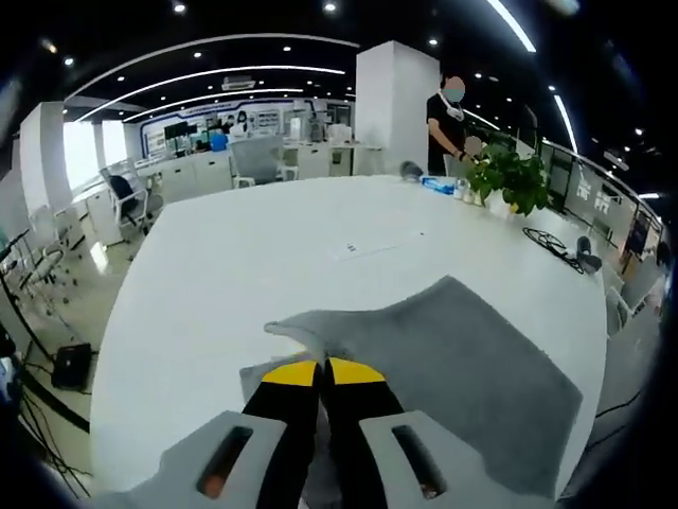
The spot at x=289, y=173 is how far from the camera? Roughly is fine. 215 cm.
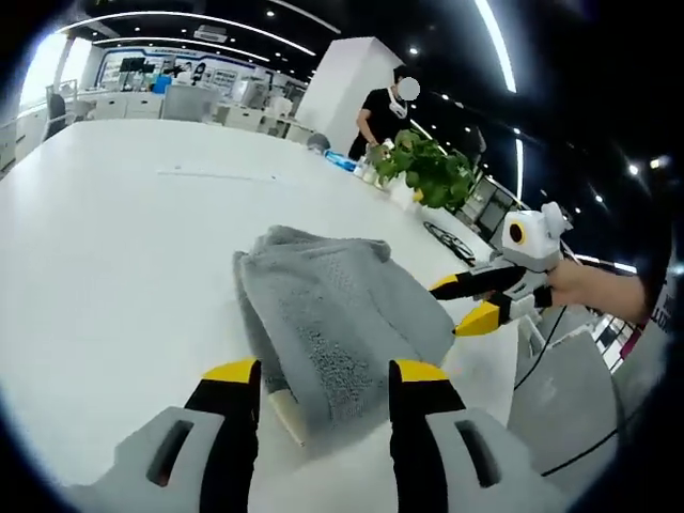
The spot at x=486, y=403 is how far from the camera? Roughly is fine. 18 cm.
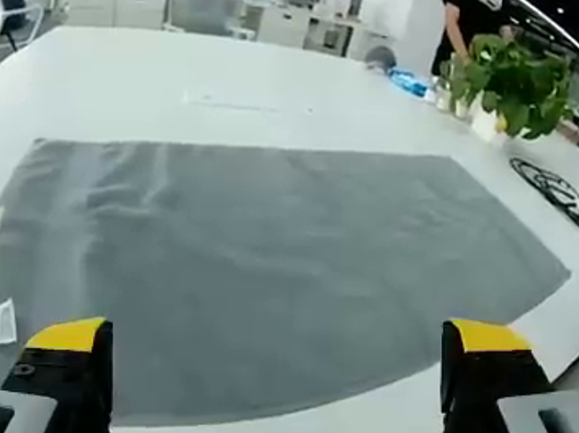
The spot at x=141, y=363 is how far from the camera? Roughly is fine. 20 cm.
